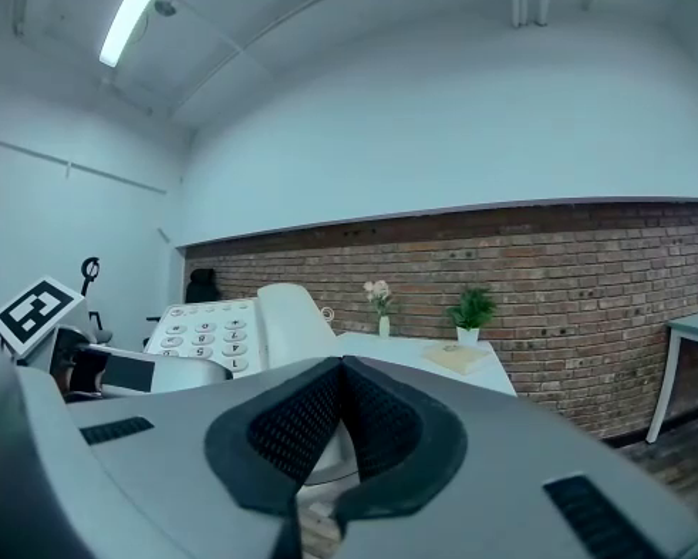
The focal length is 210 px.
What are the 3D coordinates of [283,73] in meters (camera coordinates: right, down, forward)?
(-0.643, -1.990, 1.486)

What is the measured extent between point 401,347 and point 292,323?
93.4 centimetres

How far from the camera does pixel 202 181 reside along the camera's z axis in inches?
78.61

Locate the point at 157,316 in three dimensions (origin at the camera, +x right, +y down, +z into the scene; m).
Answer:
(-2.303, 0.519, 2.097)

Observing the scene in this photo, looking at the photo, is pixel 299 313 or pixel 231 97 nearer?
pixel 299 313

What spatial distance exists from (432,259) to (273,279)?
115.0 centimetres

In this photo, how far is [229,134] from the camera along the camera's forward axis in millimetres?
1804

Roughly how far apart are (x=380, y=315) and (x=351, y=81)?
5.301 feet

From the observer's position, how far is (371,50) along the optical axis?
42.76 inches

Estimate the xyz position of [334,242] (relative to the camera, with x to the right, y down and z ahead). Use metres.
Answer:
(-0.093, -0.239, 1.376)

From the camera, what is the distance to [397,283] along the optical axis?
119.1cm

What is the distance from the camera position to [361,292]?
1.285m

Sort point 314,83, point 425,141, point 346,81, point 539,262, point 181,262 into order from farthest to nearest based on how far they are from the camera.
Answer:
point 181,262, point 314,83, point 346,81, point 425,141, point 539,262

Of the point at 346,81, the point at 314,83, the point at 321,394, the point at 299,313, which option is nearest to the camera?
the point at 321,394

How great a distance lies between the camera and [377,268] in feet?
4.086

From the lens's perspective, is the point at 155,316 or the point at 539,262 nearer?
the point at 539,262

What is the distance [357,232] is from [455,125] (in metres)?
0.833

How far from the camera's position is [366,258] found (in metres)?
1.277

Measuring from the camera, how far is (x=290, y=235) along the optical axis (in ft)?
5.068

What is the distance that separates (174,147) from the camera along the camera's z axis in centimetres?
207.0

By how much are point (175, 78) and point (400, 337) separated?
10.925 ft

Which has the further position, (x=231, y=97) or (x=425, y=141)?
(x=231, y=97)

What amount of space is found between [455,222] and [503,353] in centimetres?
71.5
